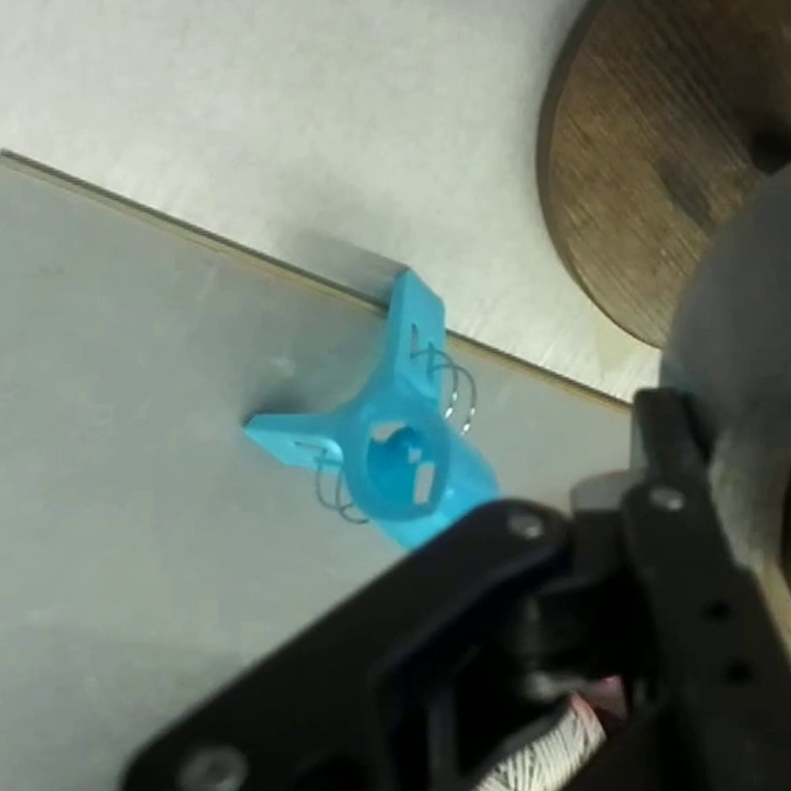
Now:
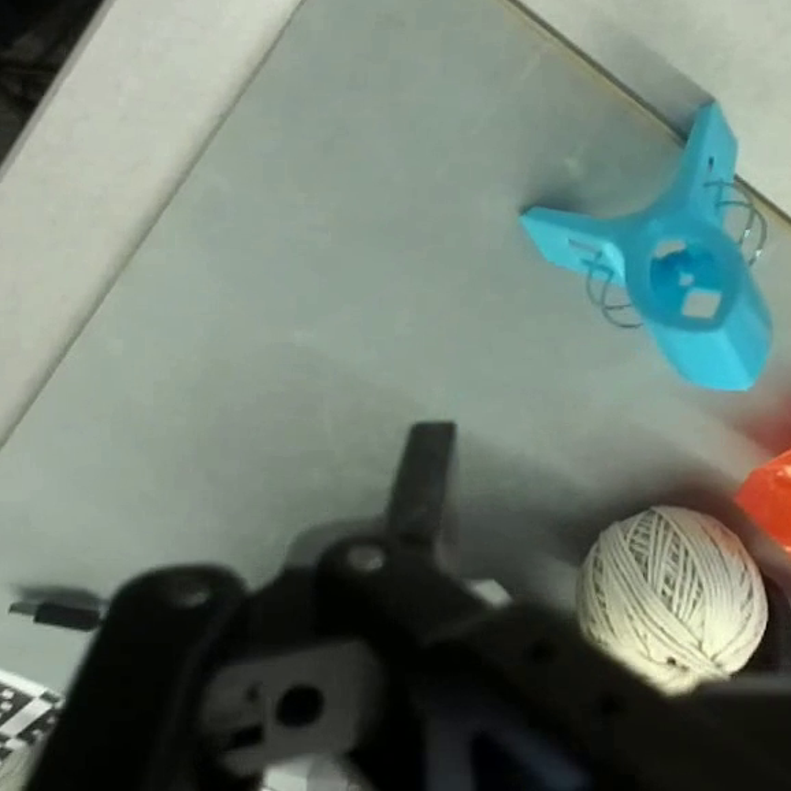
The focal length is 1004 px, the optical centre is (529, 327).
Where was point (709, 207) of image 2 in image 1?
[420, 376]
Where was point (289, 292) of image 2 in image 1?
[13, 570]
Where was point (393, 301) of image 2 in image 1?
[134, 548]
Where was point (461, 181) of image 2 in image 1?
[172, 407]
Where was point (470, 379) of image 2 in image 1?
[242, 604]
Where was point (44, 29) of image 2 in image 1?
out of view
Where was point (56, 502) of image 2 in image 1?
out of view
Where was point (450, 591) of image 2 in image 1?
on the gripper
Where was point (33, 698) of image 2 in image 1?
out of view
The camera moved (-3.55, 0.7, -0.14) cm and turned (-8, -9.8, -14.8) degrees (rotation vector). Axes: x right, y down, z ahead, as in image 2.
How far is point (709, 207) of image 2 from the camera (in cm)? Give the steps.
Same point in image 1: (420, 376)
Lens distortion: small
Corrected for the turn = (420, 376) rotated by (8, 9.8, 14.8) degrees = (600, 229)
Disparity in x = 600 - 709 = -109 px
Pixels from centre = 600 - 529 = 71 px
Depth = (focal length * move right - pixels from centre * move ahead) / disparity = (1004 * (-3.55) - 71 * (-0.14)) / (-109) = (-3564.2 - (-9.94)) / (-109) = -3554.26 / (-109) = 32.6 cm
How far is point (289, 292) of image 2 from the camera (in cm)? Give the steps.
Same point in image 1: (13, 570)
Lens distortion: small
Corrected for the turn = (13, 570) rotated by (8, 9.8, 14.8) degrees = (196, 309)
Disparity in x = 196 - 289 = -93 px
Pixels from centre = 196 - 529 = -333 px
Depth = (focal length * move right - pixels from centre * move ahead) / disparity = (1004 * (-3.55) - (-333) * (-0.14)) / (-93) = (-3564.2 - 46.62) / (-93) = -3610.82 / (-93) = 38.8 cm
